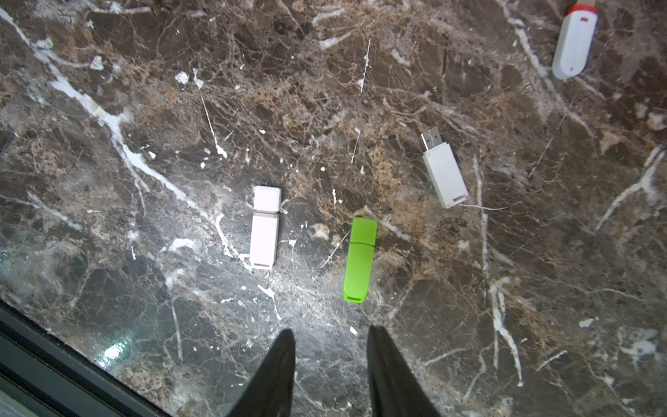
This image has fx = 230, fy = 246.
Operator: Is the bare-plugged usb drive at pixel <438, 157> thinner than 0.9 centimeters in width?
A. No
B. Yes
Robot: A
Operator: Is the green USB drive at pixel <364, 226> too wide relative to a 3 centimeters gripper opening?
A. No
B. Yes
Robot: A
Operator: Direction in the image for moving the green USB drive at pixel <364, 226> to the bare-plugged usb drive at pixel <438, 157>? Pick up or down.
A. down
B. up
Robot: B
